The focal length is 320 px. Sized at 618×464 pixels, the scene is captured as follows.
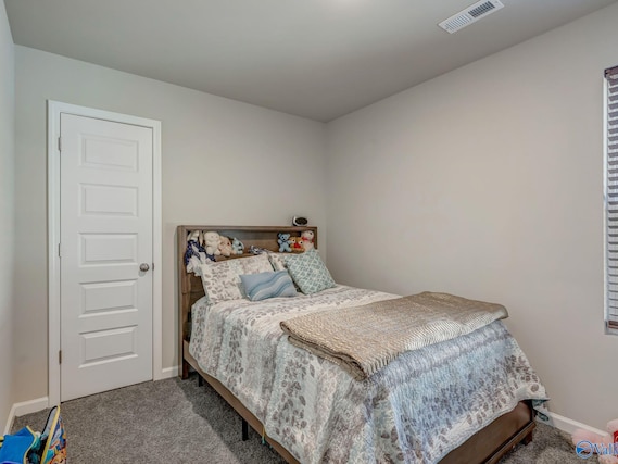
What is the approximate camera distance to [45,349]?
2.23 meters

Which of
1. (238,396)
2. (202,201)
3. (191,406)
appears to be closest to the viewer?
(238,396)

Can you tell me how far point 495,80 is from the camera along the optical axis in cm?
241

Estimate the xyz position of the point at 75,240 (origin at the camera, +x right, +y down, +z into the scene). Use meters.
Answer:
(-1.77, 0.07, 2.34)

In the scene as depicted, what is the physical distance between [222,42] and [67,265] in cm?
197

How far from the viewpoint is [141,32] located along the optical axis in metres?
2.05

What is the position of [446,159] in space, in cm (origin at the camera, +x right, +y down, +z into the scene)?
(114, -60, 271)

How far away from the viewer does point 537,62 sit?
2.21 meters

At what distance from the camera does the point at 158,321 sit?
268 centimetres

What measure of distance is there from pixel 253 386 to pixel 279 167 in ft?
7.65

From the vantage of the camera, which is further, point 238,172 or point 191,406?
point 238,172

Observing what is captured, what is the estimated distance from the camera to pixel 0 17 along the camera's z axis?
5.54 feet

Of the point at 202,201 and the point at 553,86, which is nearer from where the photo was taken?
the point at 553,86

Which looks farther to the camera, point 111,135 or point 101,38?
point 111,135

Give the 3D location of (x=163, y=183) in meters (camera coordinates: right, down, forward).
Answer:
(-1.27, -0.43, 2.73)

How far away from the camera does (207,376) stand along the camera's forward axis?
2301 millimetres

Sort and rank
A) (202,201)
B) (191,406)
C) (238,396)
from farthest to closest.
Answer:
(202,201) → (191,406) → (238,396)

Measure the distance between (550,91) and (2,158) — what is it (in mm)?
3408

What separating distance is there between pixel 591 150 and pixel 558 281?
82cm

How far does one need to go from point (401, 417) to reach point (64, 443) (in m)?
1.49

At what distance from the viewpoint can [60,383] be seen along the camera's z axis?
2.26 metres

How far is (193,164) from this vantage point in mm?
2903

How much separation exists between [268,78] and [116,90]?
1.25 meters
